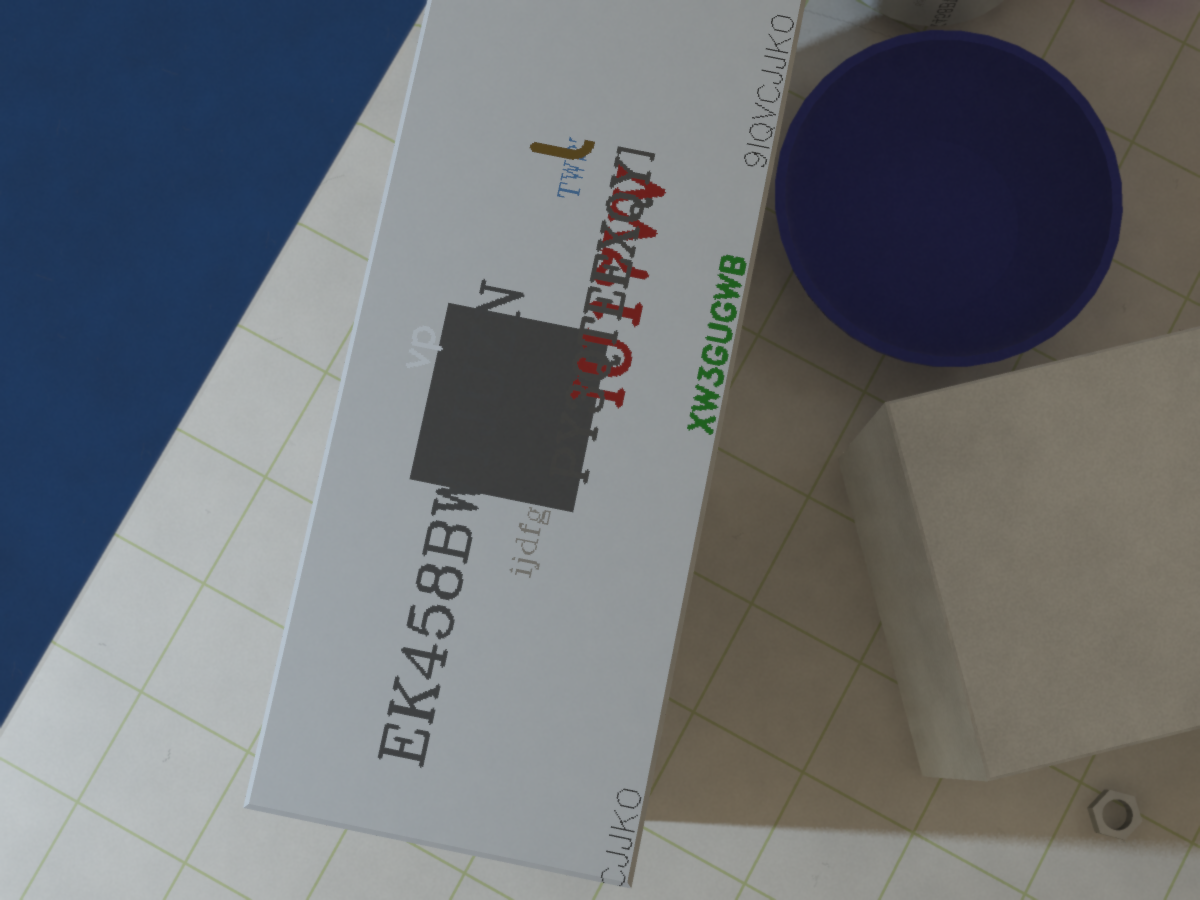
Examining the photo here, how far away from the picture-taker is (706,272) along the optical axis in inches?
11.57

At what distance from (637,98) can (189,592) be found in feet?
1.062

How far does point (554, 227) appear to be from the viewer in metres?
0.295

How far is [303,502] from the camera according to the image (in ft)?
1.914

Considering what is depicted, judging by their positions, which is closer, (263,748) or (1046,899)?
(263,748)

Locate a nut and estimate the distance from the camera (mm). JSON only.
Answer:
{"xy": [1130, 812], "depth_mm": 565}

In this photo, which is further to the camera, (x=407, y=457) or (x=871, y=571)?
(x=871, y=571)

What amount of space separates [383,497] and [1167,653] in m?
0.262

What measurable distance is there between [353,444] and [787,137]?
0.304 m

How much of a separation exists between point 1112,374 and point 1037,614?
64 millimetres

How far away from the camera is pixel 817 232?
1.921 feet

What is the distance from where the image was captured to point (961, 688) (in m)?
0.481

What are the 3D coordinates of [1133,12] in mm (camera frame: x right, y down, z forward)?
(167, -137, 608)

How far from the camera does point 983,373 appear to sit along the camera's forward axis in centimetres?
59.0

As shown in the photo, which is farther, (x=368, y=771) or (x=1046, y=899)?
(x=1046, y=899)

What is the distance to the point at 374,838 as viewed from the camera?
568 millimetres

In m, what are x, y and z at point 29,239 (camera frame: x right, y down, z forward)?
(-0.415, -0.153, 1.410)

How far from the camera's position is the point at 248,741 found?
57.2 cm

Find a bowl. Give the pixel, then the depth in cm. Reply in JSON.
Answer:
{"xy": [948, 198], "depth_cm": 59.4}
